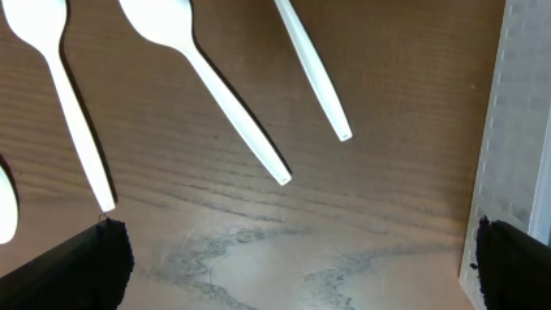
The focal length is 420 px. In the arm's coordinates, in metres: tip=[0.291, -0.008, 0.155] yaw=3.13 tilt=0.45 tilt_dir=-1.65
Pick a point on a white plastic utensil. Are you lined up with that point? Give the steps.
White plastic utensil: pixel (33, 0)
Going straight down, the gripper lands at: (289, 148)
Offset right in the picture ≈ -0.156 m
Offset up in the picture ≈ 0.088 m
Picture right, in the arm's axes = (cos(yaw), sin(yaw)) = (cos(3.13), sin(3.13)) = (-1.000, 0.012)
Picture up, in the arm's axes = (-sin(yaw), cos(yaw)) = (-0.012, -1.000)
Move = offset right × picture right + offset up × picture up = -0.156 × (-1.000, 0.012) + 0.088 × (-0.012, -1.000) = (0.155, -0.090) m
New position = tip + move = (0.291, -0.008) + (0.155, -0.090) = (0.446, -0.098) m
Distance to move = √(0.155² + (-0.090)²) = 0.179 m
Lined up (within 0.02 m)? 0.179 ≥ 0.02, so no
